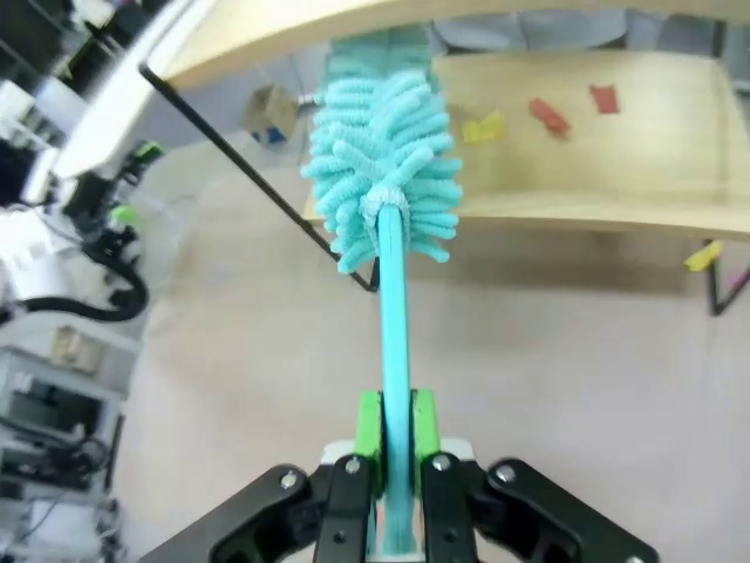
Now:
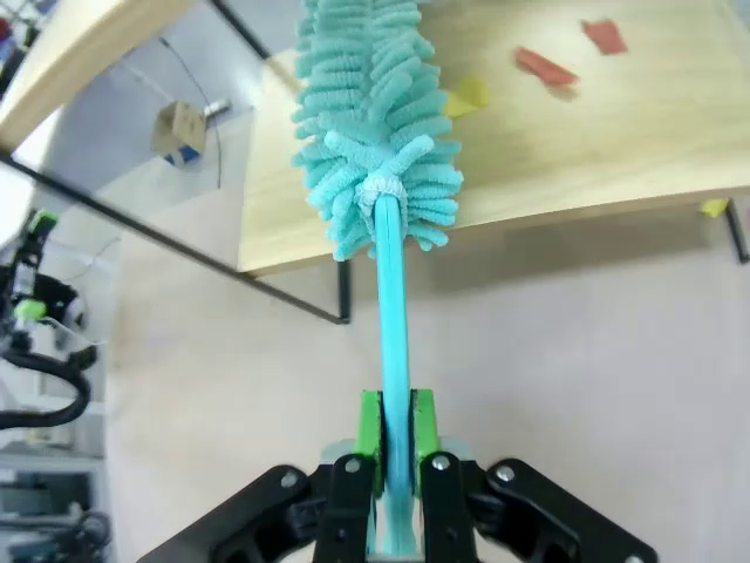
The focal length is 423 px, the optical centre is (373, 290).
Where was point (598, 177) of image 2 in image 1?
[568, 201]
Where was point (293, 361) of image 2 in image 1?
[323, 314]
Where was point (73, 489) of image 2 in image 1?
[82, 411]
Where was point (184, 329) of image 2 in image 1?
[240, 271]
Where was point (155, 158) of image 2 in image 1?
[242, 132]
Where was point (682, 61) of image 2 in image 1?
[669, 128]
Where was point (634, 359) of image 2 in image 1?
[596, 372]
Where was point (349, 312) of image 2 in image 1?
[378, 284]
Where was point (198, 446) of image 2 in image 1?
[224, 367]
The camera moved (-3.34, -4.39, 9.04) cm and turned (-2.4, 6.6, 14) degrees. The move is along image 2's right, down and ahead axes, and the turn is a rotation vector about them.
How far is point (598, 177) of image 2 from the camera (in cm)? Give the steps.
In image 1: (568, 201)
Lens distortion: too large to triangulate
Estimated depth ≈ 20.3 cm
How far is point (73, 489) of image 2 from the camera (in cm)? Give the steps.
In image 1: (82, 411)
Lens distortion: too large to triangulate
Estimated depth ≈ 146.1 cm
